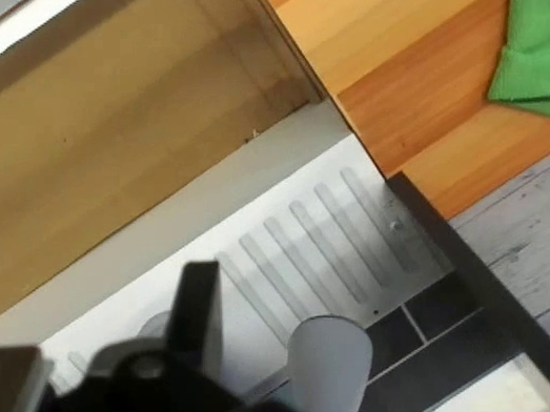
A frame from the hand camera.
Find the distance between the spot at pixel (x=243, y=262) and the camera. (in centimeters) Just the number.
47
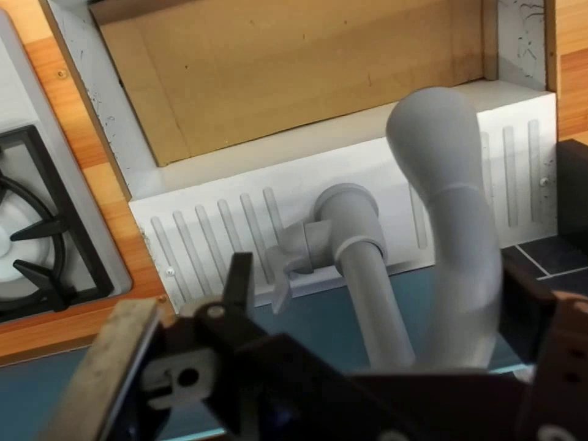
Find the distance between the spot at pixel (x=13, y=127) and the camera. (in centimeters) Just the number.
30
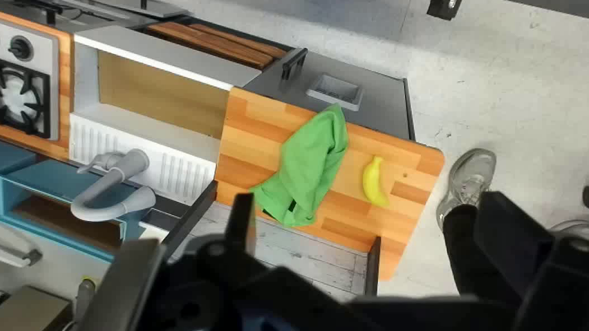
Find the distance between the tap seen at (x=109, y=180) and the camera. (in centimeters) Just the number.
74
